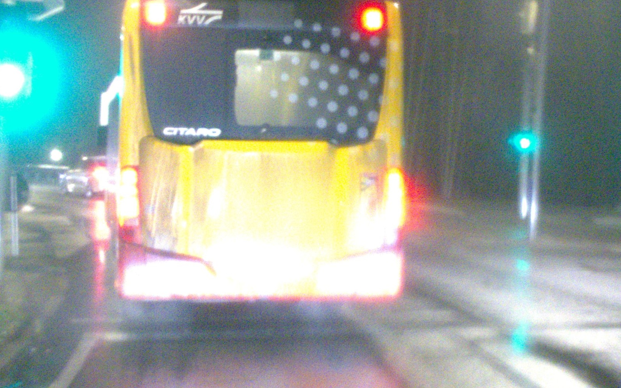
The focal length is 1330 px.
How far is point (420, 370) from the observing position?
417 inches

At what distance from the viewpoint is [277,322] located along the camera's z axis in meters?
11.1

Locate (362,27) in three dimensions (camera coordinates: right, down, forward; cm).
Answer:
(44, -138, 1115)

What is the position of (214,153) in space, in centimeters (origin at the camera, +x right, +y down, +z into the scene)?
(-79, -33, 1098)

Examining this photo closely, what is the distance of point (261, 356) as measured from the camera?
1099 cm

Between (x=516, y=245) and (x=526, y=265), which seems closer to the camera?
(x=526, y=265)

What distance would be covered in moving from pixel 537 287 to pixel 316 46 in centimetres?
726

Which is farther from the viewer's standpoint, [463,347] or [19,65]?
[19,65]

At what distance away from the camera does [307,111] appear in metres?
11.1

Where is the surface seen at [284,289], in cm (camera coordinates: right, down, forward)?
(-21, 79, 1108)

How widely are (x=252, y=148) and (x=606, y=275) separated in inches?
398

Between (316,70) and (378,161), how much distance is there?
0.93 m

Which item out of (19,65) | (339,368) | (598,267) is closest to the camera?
(339,368)

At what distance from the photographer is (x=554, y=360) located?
10.4 metres

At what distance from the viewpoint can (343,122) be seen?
11.2m

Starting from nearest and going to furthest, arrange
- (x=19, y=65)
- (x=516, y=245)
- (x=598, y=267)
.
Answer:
1. (x=19, y=65)
2. (x=598, y=267)
3. (x=516, y=245)

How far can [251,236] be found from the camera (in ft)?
36.2

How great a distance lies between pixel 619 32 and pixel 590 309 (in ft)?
15.7

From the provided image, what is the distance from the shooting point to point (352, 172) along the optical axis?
11136 millimetres

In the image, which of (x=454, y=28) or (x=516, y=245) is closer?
(x=516, y=245)

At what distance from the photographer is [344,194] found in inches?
438

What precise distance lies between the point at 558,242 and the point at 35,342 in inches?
731

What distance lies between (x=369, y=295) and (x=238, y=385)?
52.2 inches
